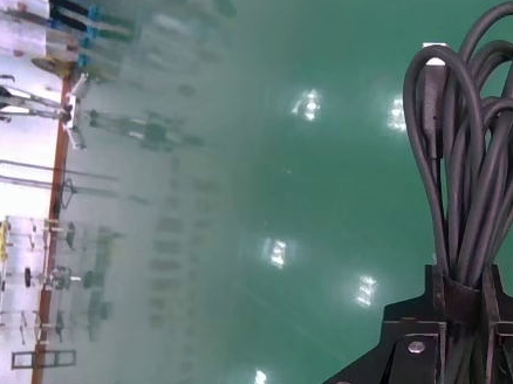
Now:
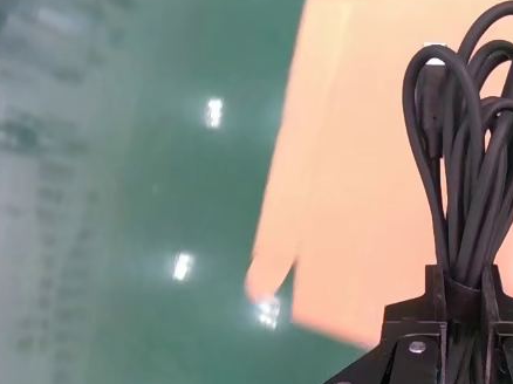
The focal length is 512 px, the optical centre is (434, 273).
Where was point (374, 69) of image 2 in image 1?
out of view
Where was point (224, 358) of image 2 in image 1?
hidden
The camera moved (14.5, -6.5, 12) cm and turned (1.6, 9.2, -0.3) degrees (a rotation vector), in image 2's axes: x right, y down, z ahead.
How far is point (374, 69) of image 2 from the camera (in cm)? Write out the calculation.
Match in image 1: out of view, so can't triangulate
Depth by eye: about 41.2 cm
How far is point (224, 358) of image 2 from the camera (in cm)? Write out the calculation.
Match in image 1: hidden, so can't triangulate
Depth by eye: about 56.6 cm
